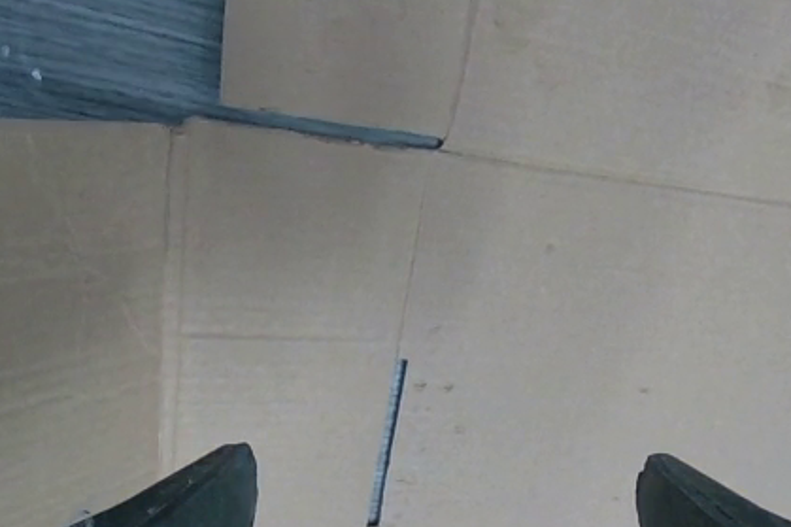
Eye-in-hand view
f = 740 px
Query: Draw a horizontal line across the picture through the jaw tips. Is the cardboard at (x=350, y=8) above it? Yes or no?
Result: Yes.
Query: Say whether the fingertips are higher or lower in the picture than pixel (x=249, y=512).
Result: Higher.
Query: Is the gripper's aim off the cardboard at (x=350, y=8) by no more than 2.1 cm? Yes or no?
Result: No.
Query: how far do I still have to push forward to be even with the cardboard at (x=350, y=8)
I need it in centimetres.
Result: 9.3
